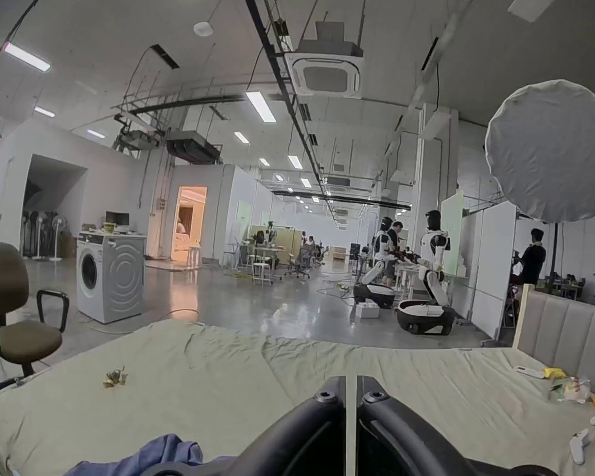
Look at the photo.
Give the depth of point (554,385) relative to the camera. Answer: 20.9 in
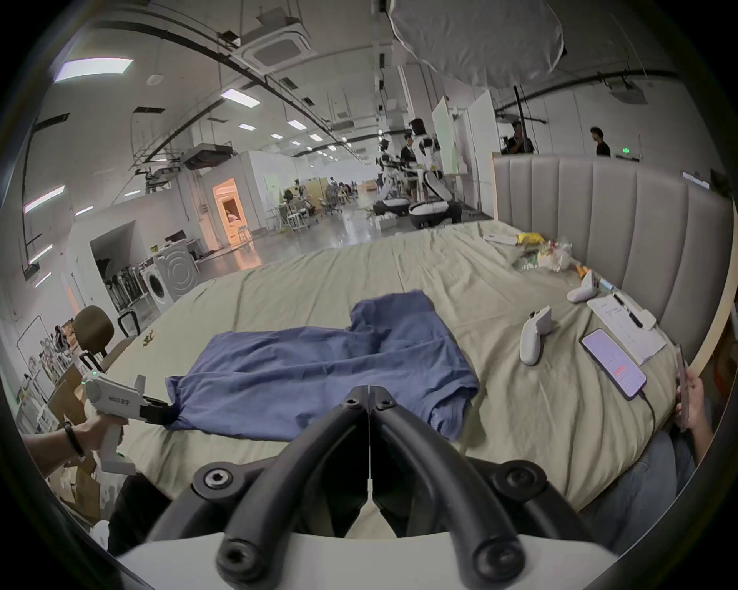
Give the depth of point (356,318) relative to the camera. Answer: 17.8 in
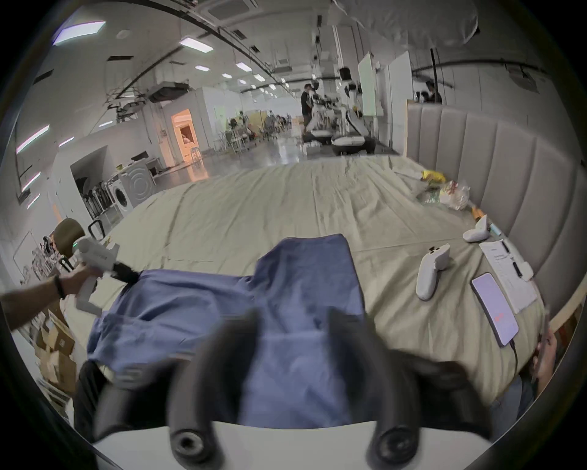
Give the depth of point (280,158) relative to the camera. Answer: 128.3 in
